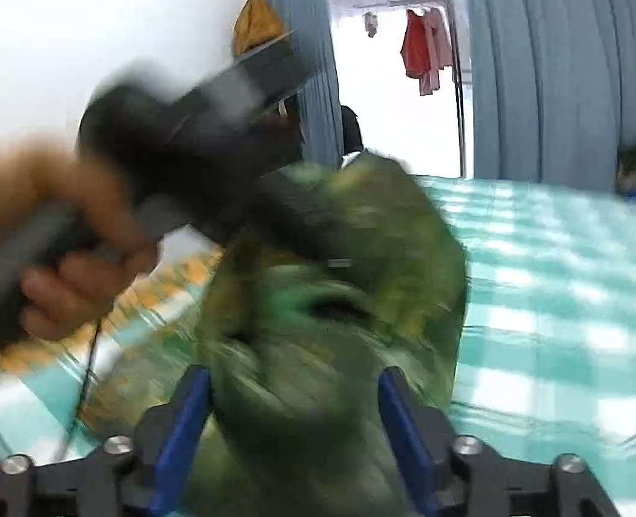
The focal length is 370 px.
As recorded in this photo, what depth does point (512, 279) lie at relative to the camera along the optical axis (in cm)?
65.5

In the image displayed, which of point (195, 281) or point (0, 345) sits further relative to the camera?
point (195, 281)

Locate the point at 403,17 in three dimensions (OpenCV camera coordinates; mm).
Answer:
(865, -2335, 3006)

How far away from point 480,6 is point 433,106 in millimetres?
1444

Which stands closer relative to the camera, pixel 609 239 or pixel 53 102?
pixel 609 239

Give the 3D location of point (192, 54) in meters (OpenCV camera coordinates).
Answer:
(-0.742, -1.265, 1.945)

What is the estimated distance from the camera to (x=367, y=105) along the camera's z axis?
349.8 centimetres

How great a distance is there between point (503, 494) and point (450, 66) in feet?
11.74

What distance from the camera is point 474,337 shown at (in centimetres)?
48.2

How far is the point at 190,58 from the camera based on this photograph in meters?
1.93

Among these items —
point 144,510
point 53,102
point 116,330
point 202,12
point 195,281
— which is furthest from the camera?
point 202,12

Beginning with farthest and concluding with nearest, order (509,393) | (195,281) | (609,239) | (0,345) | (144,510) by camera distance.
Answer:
(609,239), (195,281), (509,393), (0,345), (144,510)

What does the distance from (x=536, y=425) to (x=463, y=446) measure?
0.33 m

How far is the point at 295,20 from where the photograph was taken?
2303 mm

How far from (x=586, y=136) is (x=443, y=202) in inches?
52.94

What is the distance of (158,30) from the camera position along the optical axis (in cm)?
169.3

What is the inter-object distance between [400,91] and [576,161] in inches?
79.61

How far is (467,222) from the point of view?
1046 millimetres

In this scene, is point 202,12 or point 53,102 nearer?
point 53,102

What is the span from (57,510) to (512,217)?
125.6 cm

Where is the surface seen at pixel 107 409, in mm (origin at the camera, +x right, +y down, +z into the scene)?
(-191, 138, 280)

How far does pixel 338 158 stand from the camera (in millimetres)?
2691

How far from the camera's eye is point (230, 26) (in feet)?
7.06
